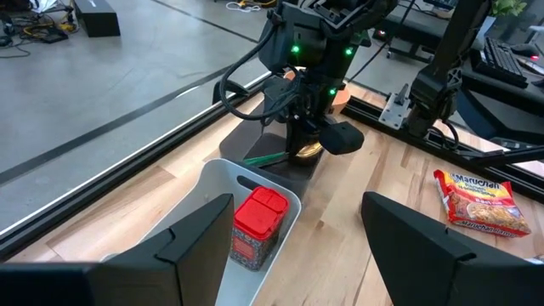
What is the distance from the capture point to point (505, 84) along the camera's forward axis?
0.887 m

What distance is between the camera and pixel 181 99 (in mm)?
2201

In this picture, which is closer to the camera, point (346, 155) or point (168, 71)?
point (346, 155)

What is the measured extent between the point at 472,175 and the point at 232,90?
0.551 metres

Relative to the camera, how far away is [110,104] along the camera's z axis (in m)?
2.001

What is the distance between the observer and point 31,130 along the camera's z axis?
5.516 ft

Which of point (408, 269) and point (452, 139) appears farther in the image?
point (452, 139)

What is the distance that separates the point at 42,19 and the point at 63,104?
1.341 metres

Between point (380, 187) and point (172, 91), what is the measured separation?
2123 millimetres

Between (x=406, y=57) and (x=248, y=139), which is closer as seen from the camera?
(x=248, y=139)

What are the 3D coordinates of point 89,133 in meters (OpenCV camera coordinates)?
(-1.186, -0.145, 1.750)

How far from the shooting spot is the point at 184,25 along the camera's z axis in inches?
131.91

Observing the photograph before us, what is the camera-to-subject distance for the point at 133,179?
418mm

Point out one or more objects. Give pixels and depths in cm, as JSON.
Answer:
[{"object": "white bin", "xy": [212, 184], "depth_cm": 38.4}]

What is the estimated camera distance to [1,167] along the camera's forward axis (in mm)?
1450

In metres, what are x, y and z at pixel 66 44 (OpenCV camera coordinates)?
(-1.914, -1.023, 2.506)

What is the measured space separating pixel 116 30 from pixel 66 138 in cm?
159.6

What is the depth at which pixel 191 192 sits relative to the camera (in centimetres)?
35.3
